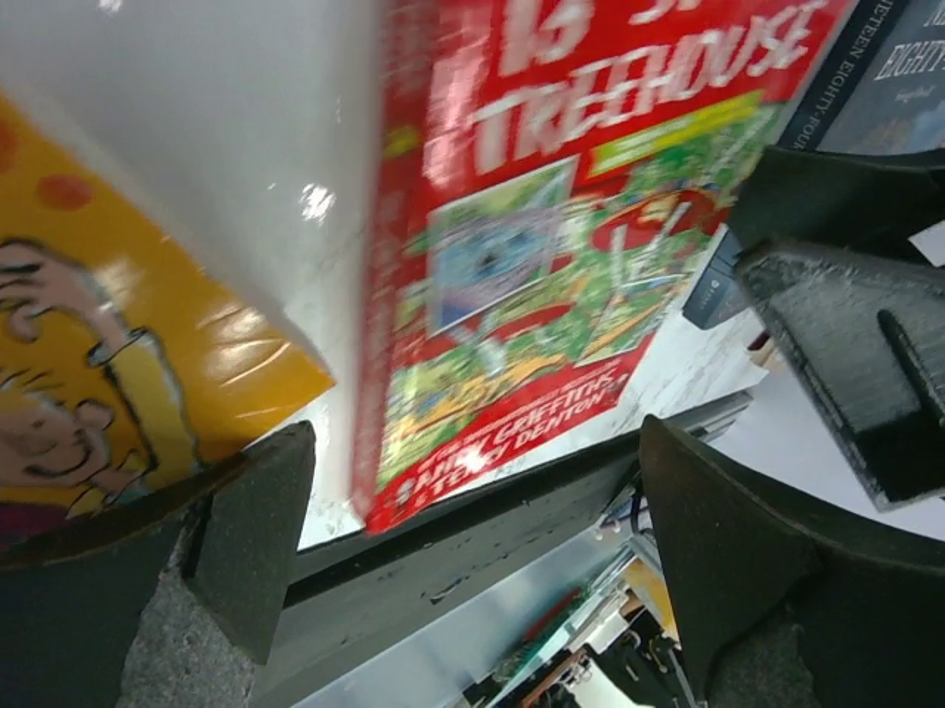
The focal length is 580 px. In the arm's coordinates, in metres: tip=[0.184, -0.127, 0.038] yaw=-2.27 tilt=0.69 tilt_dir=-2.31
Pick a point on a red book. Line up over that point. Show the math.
Red book: pixel (547, 251)
Spot straight below the gripper: (431, 383)
Offset right in the picture ~ 0.035 m
Offset up in the picture ~ 0.031 m
Picture right, in the arm's axes = (cos(yaw), sin(yaw)) = (cos(-2.27), sin(-2.27)) = (-0.644, -0.765)
Picture up, in the arm's axes = (-sin(yaw), cos(yaw)) = (0.765, -0.644)
Move = offset right * picture right + offset up * picture up = 0.035 * (-0.644, -0.765) + 0.031 * (0.765, -0.644) = (0.001, -0.047) m
Target = tip + move = (0.184, -0.127) + (0.001, -0.047) = (0.185, -0.174) m
Length of the move = sqrt(0.001**2 + (-0.047)**2) = 0.047 m
Already lined up (within 0.02 m)? 0.047 >= 0.02, so no
